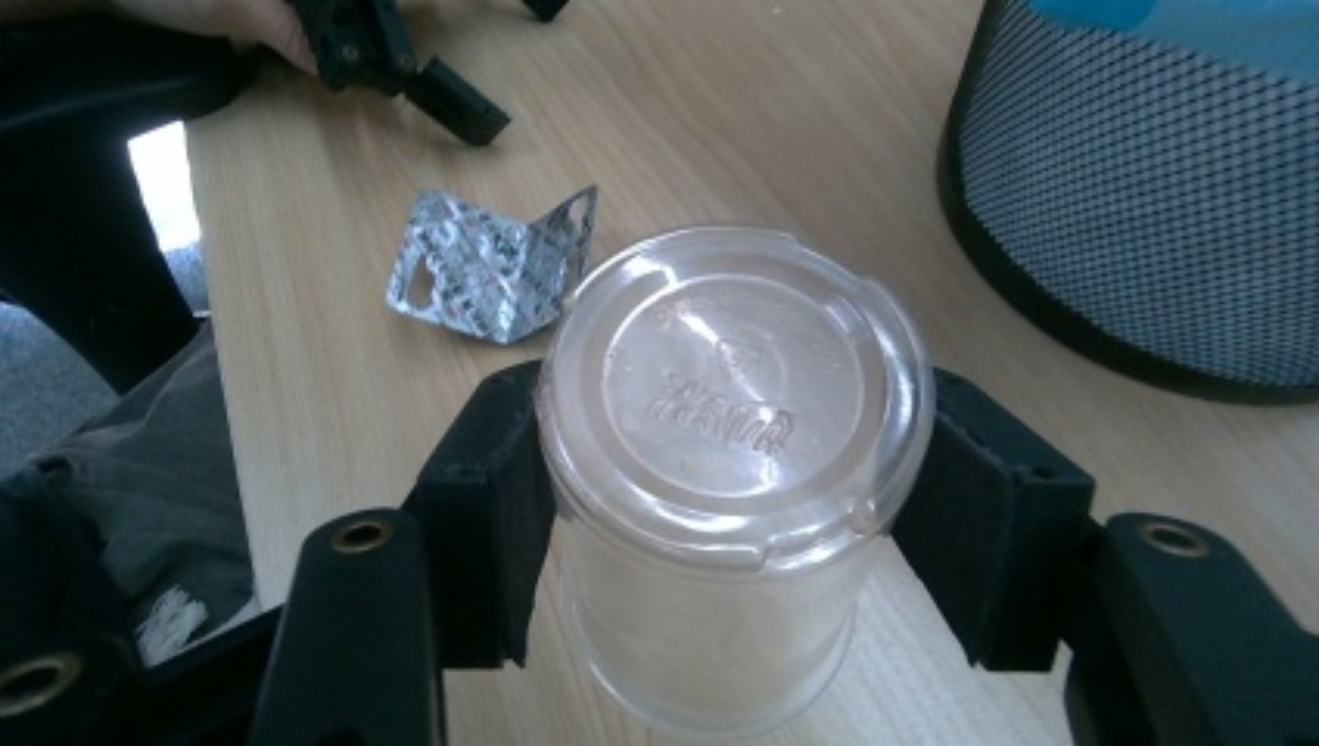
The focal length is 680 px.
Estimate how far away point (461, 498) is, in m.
0.072
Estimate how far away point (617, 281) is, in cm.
9.4
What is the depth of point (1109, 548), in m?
0.067
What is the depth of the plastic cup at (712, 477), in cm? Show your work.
Physical span: about 4.4 cm
Edge pixels: (539, 409), (875, 542)
Span in the image = sqrt((875 - 539)^2 + (542 - 409)^2) = 361 px
Distance from the camera = focal length * physical span / span in the image = 680 * 4.4 / 361 = 8.3 cm
